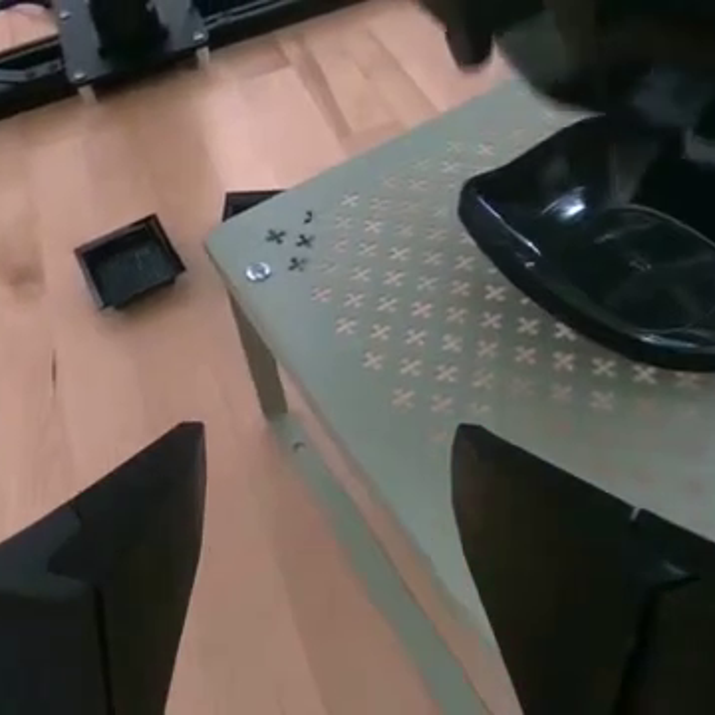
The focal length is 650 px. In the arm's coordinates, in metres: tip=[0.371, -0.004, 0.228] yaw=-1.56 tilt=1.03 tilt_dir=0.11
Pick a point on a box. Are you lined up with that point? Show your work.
Box: at (130, 265)
Spot straight below the gripper: (377, 701)
Offset right in the picture ~ -0.142 m
Offset up in the picture ~ 0.267 m
Picture right, in the arm's axes = (cos(yaw), sin(yaw)) = (cos(-1.56), sin(-1.56)) = (0.011, -1.000)
Picture up, in the arm's axes = (-sin(yaw), cos(yaw)) = (1.000, 0.011)
Move = offset right * picture right + offset up * picture up = -0.142 * (0.011, -1.000) + 0.267 * (1.000, 0.011) = (0.265, 0.145) m
New position = tip + move = (0.371, -0.004) + (0.265, 0.145) = (0.636, 0.141) m
Length of the move = sqrt(0.265**2 + 0.145**2) = 0.302 m
Lined up (within 0.02 m)? 0.302 >= 0.02, so no
